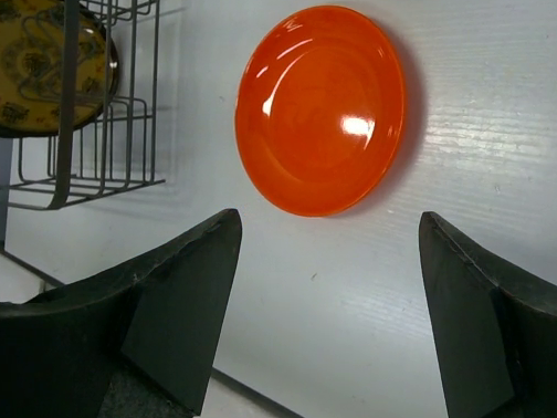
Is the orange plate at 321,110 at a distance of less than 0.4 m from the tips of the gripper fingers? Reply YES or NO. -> YES
